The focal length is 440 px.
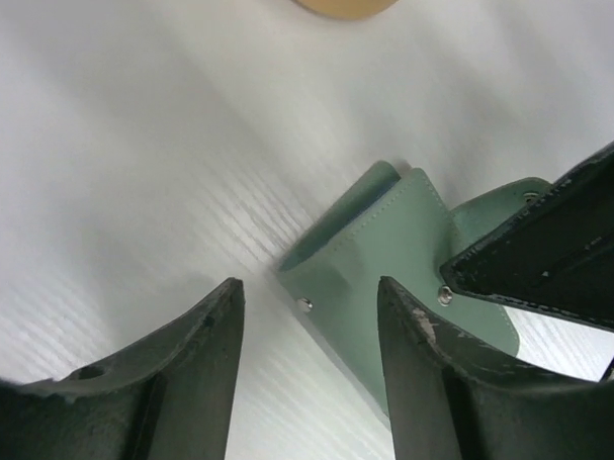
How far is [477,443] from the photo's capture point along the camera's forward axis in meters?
0.056

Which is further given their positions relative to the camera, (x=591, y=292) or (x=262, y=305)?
(x=262, y=305)

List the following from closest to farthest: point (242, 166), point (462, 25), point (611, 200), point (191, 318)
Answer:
point (191, 318) → point (611, 200) → point (242, 166) → point (462, 25)

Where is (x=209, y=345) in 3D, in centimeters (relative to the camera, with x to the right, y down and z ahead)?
(-2.1, 2.5, 9.6)

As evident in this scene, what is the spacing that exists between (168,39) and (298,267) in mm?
97

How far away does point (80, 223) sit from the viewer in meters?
0.149

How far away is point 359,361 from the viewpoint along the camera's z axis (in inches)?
6.86

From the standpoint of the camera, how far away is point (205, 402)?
92 mm

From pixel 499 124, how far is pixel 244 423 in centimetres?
18.5

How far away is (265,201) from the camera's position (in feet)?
0.570

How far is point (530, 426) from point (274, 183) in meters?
0.139

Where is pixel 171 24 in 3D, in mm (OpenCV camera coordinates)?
(-50, -76, 161)

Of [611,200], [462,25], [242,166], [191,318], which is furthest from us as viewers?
[462,25]

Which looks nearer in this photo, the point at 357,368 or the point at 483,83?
the point at 357,368

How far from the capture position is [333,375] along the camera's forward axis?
18.4 centimetres

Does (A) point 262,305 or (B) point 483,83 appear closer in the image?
(A) point 262,305

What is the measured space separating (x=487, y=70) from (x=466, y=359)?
18.6 cm

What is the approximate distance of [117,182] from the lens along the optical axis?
0.504 feet

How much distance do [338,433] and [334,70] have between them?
154 mm

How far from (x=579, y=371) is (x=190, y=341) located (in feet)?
0.789

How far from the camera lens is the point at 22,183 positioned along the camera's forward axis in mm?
143

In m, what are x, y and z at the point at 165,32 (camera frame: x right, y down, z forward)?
(-0.052, -0.072, 0.160)

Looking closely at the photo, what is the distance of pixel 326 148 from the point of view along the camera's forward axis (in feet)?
0.603
